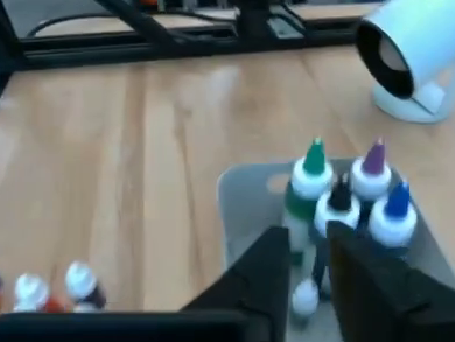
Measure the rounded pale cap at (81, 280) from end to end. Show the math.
Real size ≈ 2.5 cm
Edges: (81, 263), (81, 298)
Size in pixels = 298 − 263 = 35 px
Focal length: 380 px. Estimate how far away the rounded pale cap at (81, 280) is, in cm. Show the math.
Depth = focal length × real size / size in pixels = 380 × 2.5 / 35 = 27.1 cm
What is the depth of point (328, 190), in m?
0.253
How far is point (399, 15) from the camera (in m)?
0.392
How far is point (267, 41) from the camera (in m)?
0.592
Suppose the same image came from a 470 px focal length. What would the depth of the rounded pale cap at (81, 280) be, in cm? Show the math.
Depth = focal length × real size / size in pixels = 470 × 2.5 / 35 = 33.6 cm
